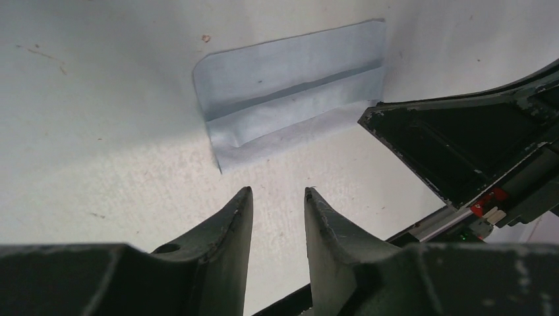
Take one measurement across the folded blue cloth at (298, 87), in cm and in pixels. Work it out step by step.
Real size ≈ 7.3 cm
Edges: (284, 38), (314, 139)
Apparent size = √((314 − 284)² + (139 − 38)²) = 105 px
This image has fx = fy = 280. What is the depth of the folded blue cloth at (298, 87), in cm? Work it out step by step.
Depth = focal length × real size / apparent size = 280 × 7.3 / 105 = 19.5 cm
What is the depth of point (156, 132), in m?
0.155
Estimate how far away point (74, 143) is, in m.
0.139
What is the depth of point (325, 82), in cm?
19.2
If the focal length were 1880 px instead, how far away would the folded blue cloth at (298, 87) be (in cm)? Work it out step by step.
Depth = focal length × real size / apparent size = 1880 × 7.3 / 105 = 130.7 cm
